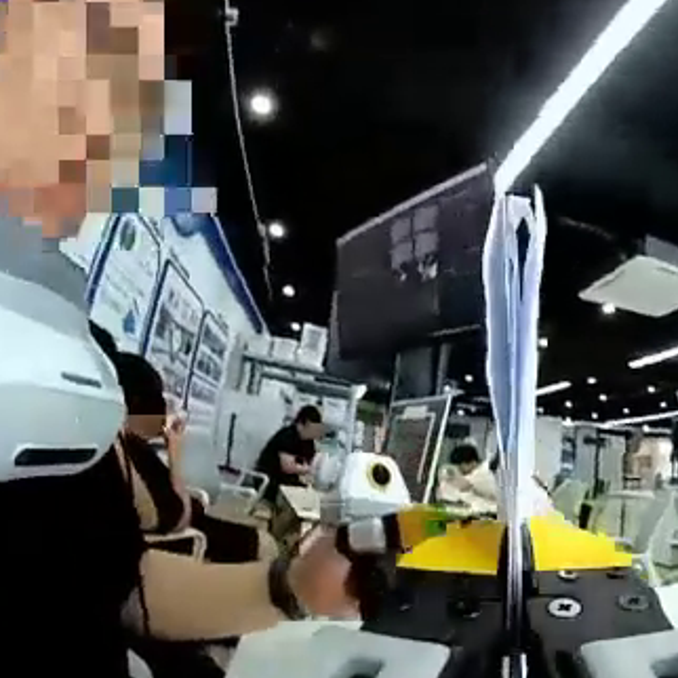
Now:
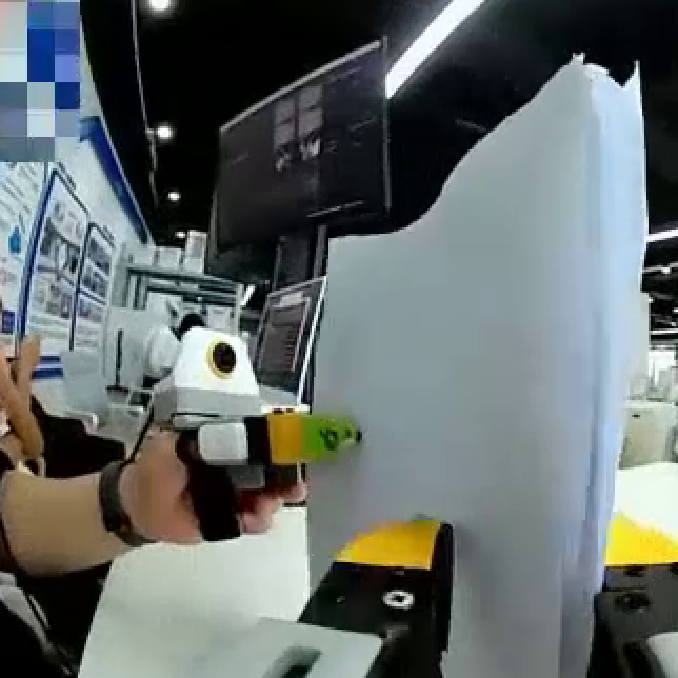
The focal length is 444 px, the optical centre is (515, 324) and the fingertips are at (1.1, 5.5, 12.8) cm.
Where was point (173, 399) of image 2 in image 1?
[338, 506]
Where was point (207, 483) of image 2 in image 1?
[363, 571]
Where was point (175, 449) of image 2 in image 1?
[335, 544]
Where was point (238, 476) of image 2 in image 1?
[383, 563]
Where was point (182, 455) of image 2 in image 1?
[341, 549]
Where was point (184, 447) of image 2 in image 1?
[342, 542]
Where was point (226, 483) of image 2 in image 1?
[376, 569]
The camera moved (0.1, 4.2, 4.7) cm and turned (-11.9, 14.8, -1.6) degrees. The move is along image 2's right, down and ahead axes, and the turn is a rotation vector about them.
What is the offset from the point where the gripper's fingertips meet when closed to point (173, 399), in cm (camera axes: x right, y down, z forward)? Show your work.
Match in image 1: (338, 506)
Lens distortion: too large to triangulate
Estimated depth ≈ 22.4 cm
Right of the camera ≈ -22.3 cm
Down from the camera ≈ 4.9 cm
From the fingertips = (right, down, depth) - fingertips = (-22.3, 4.9, 22.4) - (1.1, 5.5, 12.8) = (-23.4, -0.6, 9.6) cm
Between the fingers? no
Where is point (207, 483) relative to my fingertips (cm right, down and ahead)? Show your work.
Match in image 1: (363, 571)
Lens distortion: too large to triangulate
Estimated depth ≈ 23.1 cm
Right of the camera ≈ -20.7 cm
Down from the camera ≈ 10.7 cm
From the fingertips = (right, down, depth) - fingertips = (-20.7, 10.7, 23.1) - (1.1, 5.5, 12.8) = (-21.8, 5.2, 10.3) cm
Between the fingers? no
